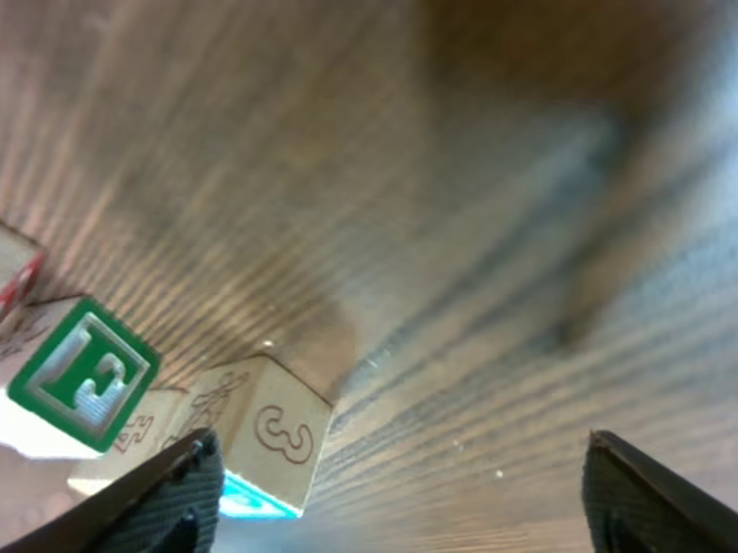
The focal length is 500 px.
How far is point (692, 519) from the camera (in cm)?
6.1
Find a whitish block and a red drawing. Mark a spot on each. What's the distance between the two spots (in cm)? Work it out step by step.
Whitish block: at (46, 389), depth ≈ 11.3 cm
Red drawing: at (272, 437), depth ≈ 12.5 cm
Gap in the image plane ≈ 5.1 cm
Depth gap = 12.5 − 11.3 = 1.2 cm
Distance = √(gap in the image plane² + depth gap²) = √(5.1² + 1.2²) = 5.2 cm
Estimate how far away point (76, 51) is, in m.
0.076
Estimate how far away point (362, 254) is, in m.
0.096
